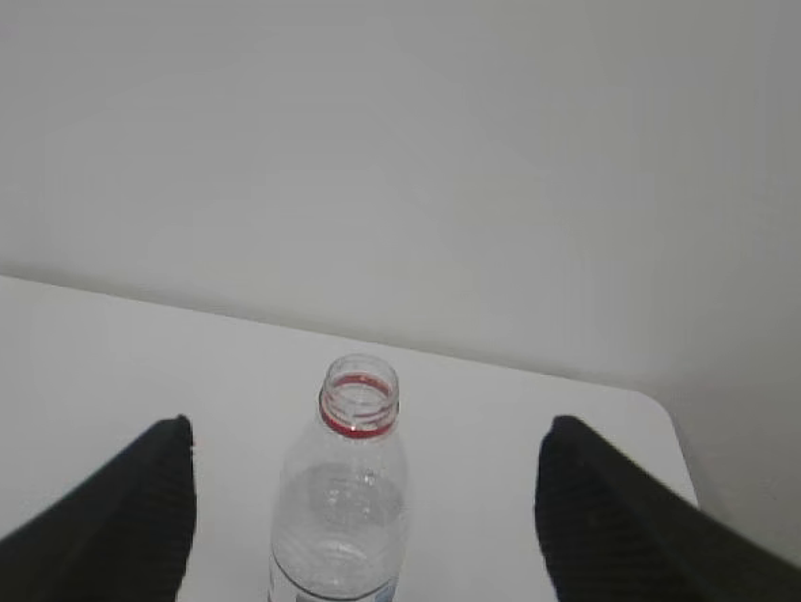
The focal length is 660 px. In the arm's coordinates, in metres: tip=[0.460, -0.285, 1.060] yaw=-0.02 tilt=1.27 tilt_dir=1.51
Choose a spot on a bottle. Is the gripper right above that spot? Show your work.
Bottle: pixel (341, 517)
Going straight down, the gripper lands: below the picture
Offset right in the picture: about 0.014 m
Offset up in the picture: about 0.077 m
Picture right, in the arm's axes = (cos(yaw), sin(yaw)) = (cos(-0.02), sin(-0.02)) = (1.000, -0.020)
Picture up, in the arm's axes = (-sin(yaw), cos(yaw)) = (0.020, 1.000)
Move = offset right * picture right + offset up * picture up = 0.014 * (1.000, -0.020) + 0.077 * (0.020, 1.000) = (0.016, 0.077) m
Goal = tip + move = (0.460, -0.285) + (0.016, 0.077) = (0.476, -0.208) m
Length of the move = sqrt(0.016^2 + 0.077^2) = 0.079 m
Lined up (within 0.02 m)? 0.079 >= 0.02, so no
